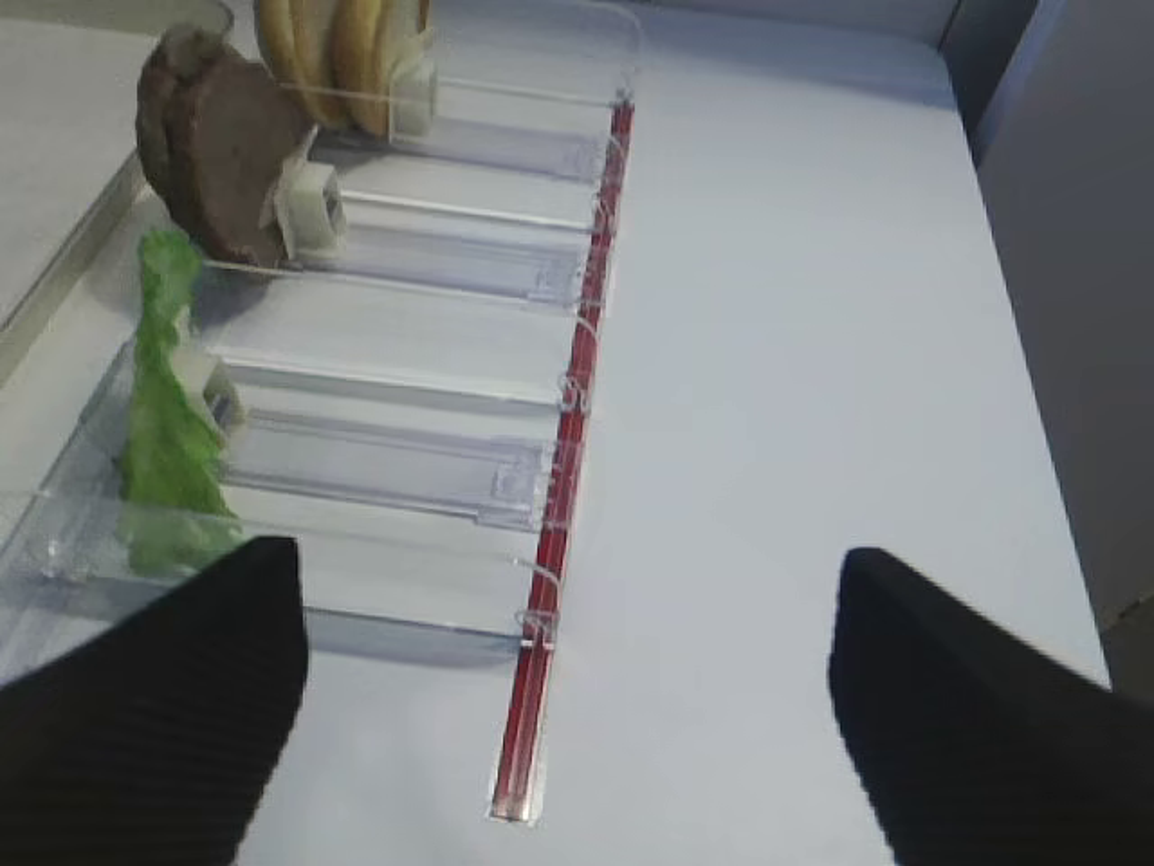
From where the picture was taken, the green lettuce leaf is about 289 mm away.
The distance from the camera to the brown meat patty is 340 mm.
